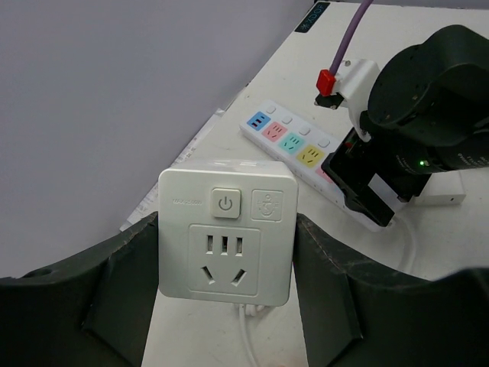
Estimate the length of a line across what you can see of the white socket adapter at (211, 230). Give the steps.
Actual span ~ 5.8 cm
Edges: (158, 228), (294, 234)
Span in pixels = sqrt((294 - 158)**2 + (234 - 228)**2) = 136 px
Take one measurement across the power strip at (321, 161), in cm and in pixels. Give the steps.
Actual span ~ 8.0 cm
Edges: (307, 182), (338, 140)
Span in pixels = sqrt((338 - 307)**2 + (182 - 140)**2) = 52 px
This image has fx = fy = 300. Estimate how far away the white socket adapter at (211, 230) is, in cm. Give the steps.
Depth = focal length * actual span / span in pixels = 300 * 5.8 / 136 = 12.8 cm
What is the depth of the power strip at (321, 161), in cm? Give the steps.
Depth = focal length * actual span / span in pixels = 300 * 8.0 / 52 = 46.2 cm
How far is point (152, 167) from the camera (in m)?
0.585
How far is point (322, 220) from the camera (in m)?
0.442
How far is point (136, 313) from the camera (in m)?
0.106
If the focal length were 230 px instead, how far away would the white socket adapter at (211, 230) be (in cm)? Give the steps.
Depth = focal length * actual span / span in pixels = 230 * 5.8 / 136 = 9.8 cm
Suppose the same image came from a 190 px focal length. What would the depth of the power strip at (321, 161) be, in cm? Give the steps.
Depth = focal length * actual span / span in pixels = 190 * 8.0 / 52 = 29.2 cm
